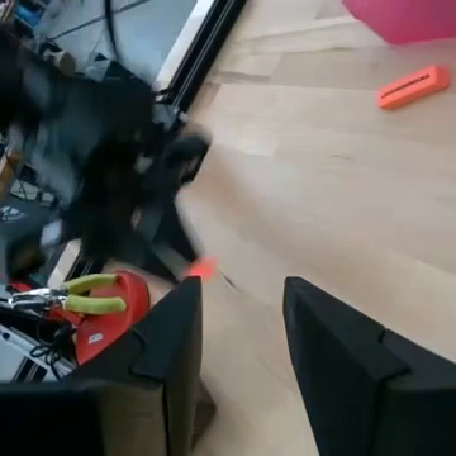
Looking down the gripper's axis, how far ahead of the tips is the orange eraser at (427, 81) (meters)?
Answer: 0.27 meters
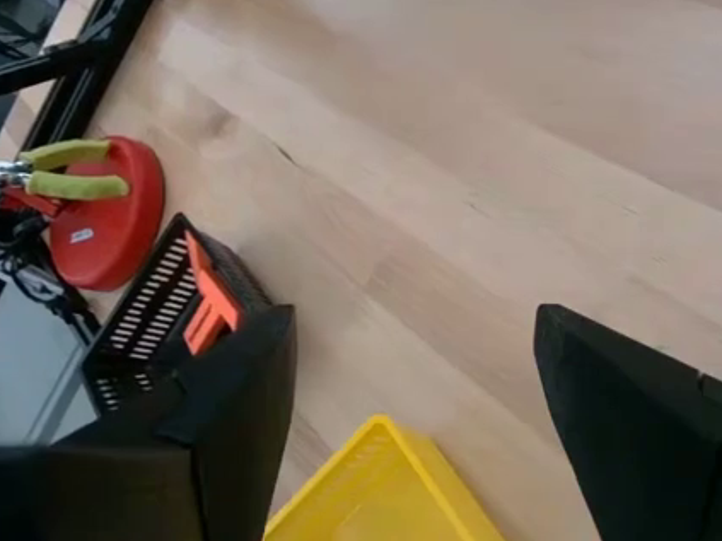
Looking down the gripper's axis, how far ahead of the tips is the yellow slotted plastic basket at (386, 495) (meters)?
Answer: 0.15 meters
